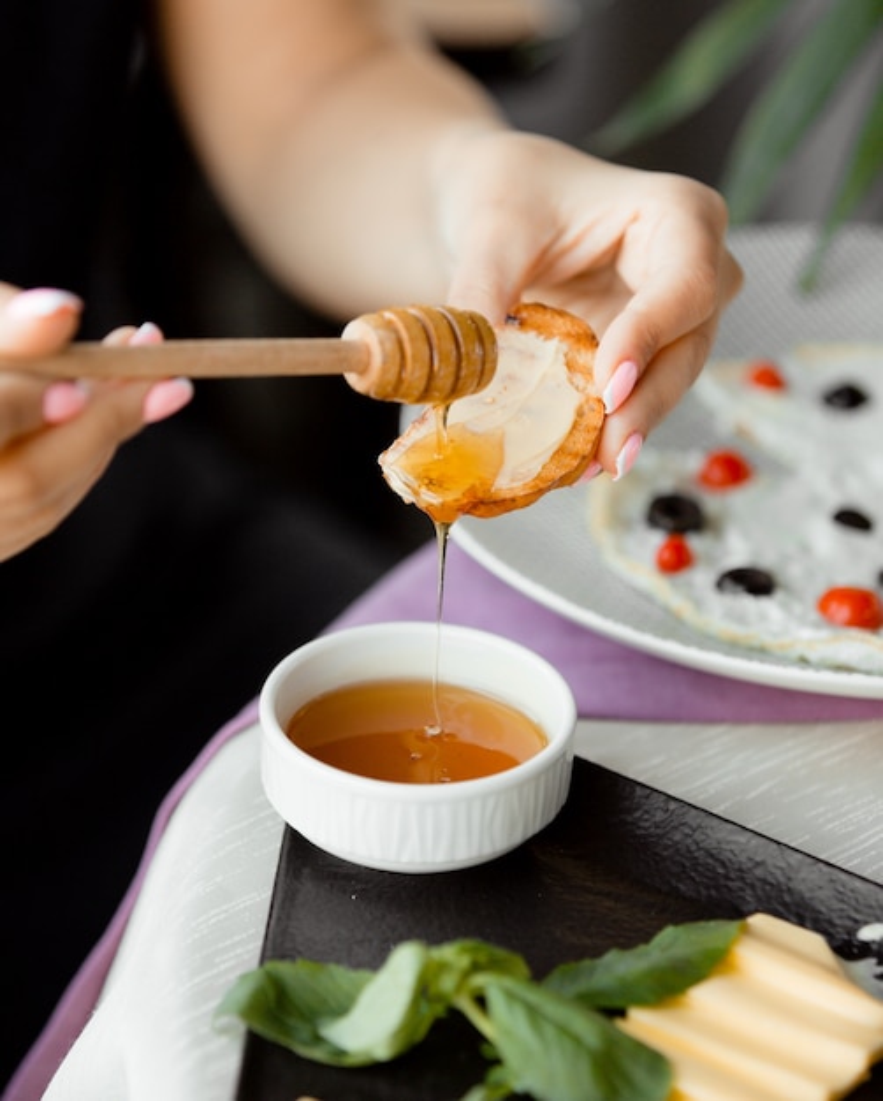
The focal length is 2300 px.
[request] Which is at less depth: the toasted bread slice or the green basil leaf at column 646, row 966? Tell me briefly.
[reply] The green basil leaf, I think.
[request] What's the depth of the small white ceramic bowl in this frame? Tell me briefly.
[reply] 59.3 centimeters from the camera.
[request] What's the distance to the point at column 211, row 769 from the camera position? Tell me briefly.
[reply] 69.1 centimeters.
